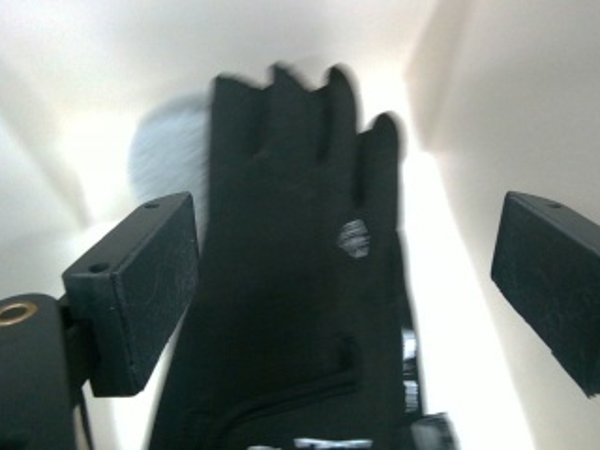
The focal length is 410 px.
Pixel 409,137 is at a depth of 26 cm.
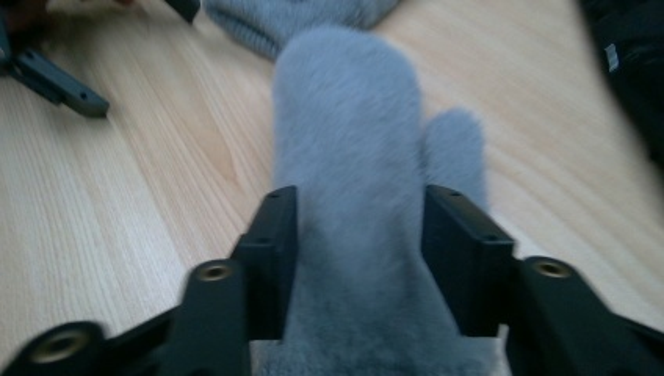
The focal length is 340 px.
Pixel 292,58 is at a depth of 17 cm.
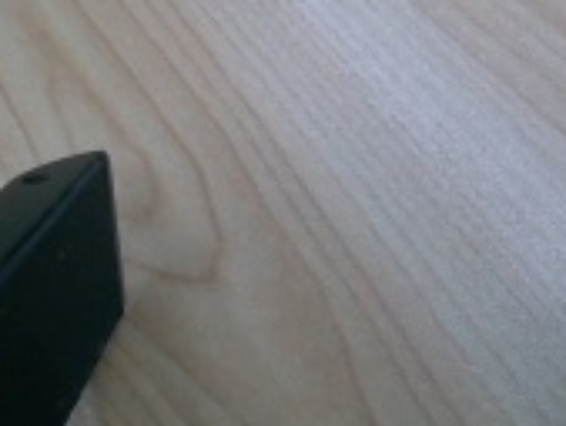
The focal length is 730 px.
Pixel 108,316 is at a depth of 10 cm.
